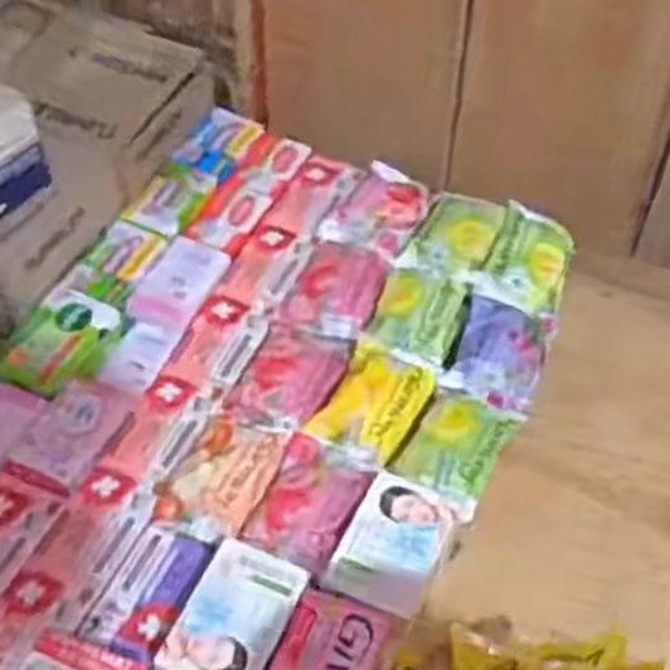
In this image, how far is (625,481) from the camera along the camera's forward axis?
28.80 inches

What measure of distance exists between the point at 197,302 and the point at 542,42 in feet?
1.185

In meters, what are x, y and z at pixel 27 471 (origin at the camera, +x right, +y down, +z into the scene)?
(-0.210, 0.094, 0.682)

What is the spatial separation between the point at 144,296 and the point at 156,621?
27.5cm

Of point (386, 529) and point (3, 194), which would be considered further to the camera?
point (3, 194)

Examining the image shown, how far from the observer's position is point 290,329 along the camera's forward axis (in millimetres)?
772

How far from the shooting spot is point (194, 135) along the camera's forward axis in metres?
0.900

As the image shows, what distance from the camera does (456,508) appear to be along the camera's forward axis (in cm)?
64.4

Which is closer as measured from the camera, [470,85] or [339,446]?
[339,446]

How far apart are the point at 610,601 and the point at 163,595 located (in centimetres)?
30.5

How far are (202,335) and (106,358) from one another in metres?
0.079

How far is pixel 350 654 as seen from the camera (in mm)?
572

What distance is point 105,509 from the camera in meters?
0.672

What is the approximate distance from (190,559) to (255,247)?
289 mm

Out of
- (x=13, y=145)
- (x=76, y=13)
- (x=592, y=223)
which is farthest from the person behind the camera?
(x=76, y=13)

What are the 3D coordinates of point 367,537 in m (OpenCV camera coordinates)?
(0.021, 0.131, 0.631)

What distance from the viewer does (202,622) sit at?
1.940 ft

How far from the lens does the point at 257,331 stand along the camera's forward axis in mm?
777

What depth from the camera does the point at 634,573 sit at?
0.681 metres

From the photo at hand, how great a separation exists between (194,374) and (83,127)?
8.81 inches

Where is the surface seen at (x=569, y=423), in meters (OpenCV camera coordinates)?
(0.183, 0.069, 0.760)

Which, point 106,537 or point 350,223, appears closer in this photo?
point 106,537

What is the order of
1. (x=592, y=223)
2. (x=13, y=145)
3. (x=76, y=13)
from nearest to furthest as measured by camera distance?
(x=13, y=145) < (x=592, y=223) < (x=76, y=13)
